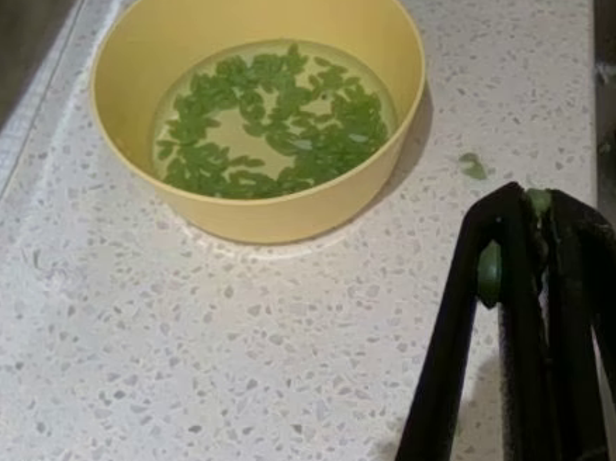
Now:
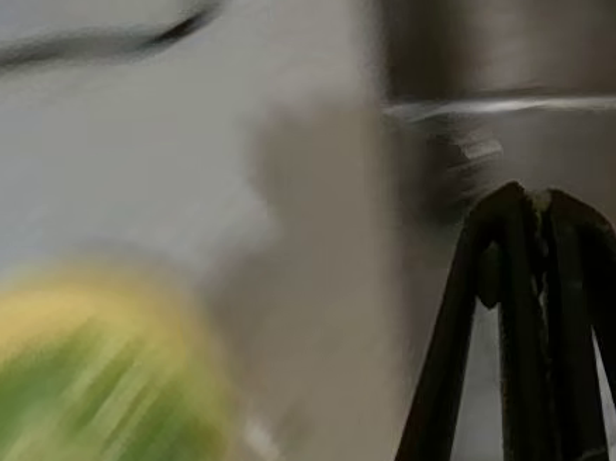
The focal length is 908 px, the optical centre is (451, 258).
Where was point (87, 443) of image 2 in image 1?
[274, 140]
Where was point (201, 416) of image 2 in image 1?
[386, 112]
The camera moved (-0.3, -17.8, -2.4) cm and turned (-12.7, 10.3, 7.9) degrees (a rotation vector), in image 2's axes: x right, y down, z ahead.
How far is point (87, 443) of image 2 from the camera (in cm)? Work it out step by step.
Match in image 1: (274, 140)
Lens distortion: small
With the camera's turn undone = (274, 140) rotated by (12.7, -10.3, -7.9) degrees = (50, -46)
Parallax in y = -46 − 443 = -489 px
Pixels from centre = -46 − 258 = -304 px
Depth = (focal length × move down − pixels from centre × move ahead) ÷ parallax = (908 × (-17.8) − (-304) × (-2.4)) ÷ (-489) = (-16162.4 − 729.6) ÷ (-489) = -16892 ÷ (-489) = 34.5 cm
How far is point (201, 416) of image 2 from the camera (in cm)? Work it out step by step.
Match in image 1: (386, 112)
Lens distortion: small
With the camera's turn undone = (386, 112) rotated by (12.7, -10.3, -7.9) degrees = (172, -91)
Parallax in y = -91 − 416 = -507 px
Pixels from centre = -91 − 258 = -349 px
Depth = (focal length × move down − pixels from centre × move ahead) ÷ parallax = (908 × (-17.8) − (-349) × (-2.4)) ÷ (-507) = (-16162.4 − 837.6) ÷ (-507) = -17000 ÷ (-507) = 33.5 cm
